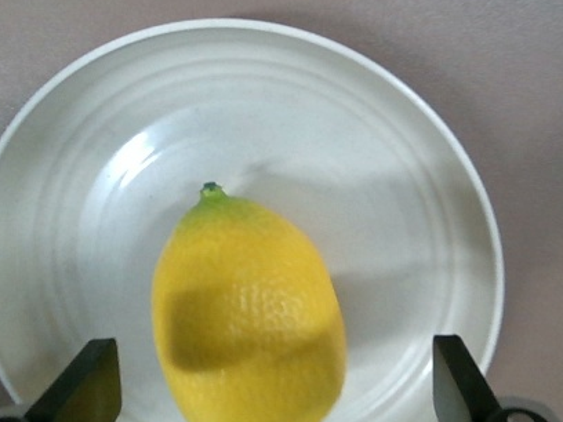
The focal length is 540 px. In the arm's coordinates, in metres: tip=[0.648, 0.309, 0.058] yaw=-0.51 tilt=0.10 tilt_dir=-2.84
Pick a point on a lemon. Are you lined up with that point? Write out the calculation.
Lemon: at (249, 333)
Spot straight below the gripper: (277, 343)
Offset right in the image ≈ -0.008 m
Offset up in the image ≈ 0.007 m
Image right, in the arm's axes = (cos(yaw), sin(yaw)) = (cos(-0.51), sin(-0.51)) = (0.873, -0.488)
Image up, in the arm's axes = (-sin(yaw), cos(yaw)) = (0.488, 0.873)
Move = offset right · image right + offset up · image up = -0.008 · (0.873, -0.488) + 0.007 · (0.488, 0.873) = (-0.004, 0.010) m
Target = tip + move = (0.648, 0.309) + (-0.004, 0.010) = (0.644, 0.319) m
Length of the move = √((-0.004)² + 0.010²) = 0.011 m
Lined up (within 0.02 m)? 0.011 < 0.02, so yes
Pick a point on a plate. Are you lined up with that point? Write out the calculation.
Plate: at (264, 109)
Spot straight below the gripper: (277, 343)
Offset right in the image ≈ -0.010 m
Offset up in the image ≈ 0.067 m
Image right, in the arm's axes = (cos(yaw), sin(yaw)) = (cos(-0.51), sin(-0.51)) = (0.873, -0.488)
Image up, in the arm's axes = (-sin(yaw), cos(yaw)) = (0.488, 0.873)
Move = offset right · image right + offset up · image up = -0.010 · (0.873, -0.488) + 0.067 · (0.488, 0.873) = (0.024, 0.063) m
Target = tip + move = (0.648, 0.309) + (0.024, 0.063) = (0.672, 0.372) m
Length of the move = √(0.024² + 0.063²) = 0.067 m
Lined up (within 0.02 m)? 0.067 ≥ 0.02, so no
